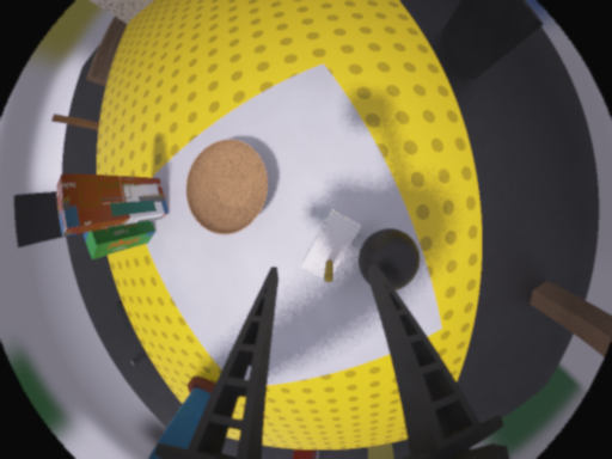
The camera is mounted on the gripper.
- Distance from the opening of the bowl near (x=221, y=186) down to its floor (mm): 25 millimetres
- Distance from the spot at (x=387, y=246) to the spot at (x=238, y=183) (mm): 158 millimetres
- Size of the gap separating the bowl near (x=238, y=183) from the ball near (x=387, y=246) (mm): 94 millimetres
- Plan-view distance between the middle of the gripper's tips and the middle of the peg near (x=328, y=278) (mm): 16 millimetres
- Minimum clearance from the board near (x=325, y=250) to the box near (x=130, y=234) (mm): 210 millimetres
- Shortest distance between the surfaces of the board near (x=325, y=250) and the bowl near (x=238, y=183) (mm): 57 millimetres
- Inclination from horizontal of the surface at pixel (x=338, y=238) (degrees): 0 degrees
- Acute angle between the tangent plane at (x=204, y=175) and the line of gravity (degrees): 49 degrees
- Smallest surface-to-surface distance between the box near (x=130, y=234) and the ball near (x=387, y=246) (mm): 262 millimetres
